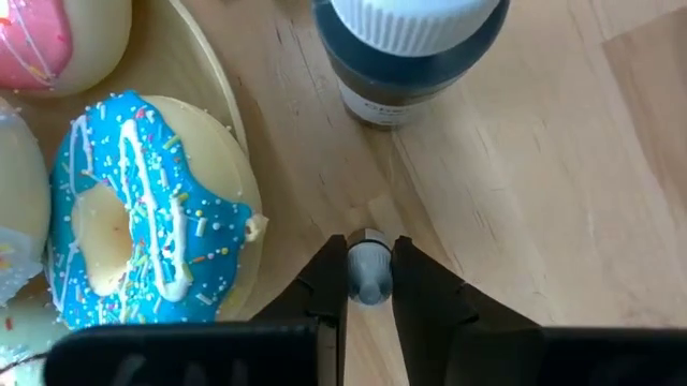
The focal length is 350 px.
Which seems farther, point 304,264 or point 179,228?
point 304,264

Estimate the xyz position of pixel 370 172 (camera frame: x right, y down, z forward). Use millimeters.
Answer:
(10, -9, 138)

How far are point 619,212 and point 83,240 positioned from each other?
7.47 inches

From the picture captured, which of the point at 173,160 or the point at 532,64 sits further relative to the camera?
the point at 532,64

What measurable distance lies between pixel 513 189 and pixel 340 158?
69 millimetres

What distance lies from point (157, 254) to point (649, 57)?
0.180 metres

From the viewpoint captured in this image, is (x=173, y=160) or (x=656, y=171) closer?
(x=173, y=160)

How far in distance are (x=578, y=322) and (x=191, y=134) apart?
15.6cm

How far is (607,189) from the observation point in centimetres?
13.3

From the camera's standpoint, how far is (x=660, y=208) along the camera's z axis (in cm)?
13.3

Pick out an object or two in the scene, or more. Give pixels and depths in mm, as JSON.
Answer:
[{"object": "tiny pale food coloring bottle", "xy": [369, 271], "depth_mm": 98}, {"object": "wooden table", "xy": [558, 204], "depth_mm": 135}, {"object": "donut plate", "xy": [220, 87], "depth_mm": 113}]

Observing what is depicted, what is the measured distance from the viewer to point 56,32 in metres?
0.101

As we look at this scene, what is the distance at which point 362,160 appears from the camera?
138 millimetres

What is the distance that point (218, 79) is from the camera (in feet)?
0.366

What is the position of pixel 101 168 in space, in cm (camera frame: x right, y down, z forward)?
(-7.1, -0.8, 9.9)

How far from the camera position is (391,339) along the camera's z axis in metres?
0.142

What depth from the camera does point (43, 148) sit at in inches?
5.52

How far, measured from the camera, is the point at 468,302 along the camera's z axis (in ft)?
0.218
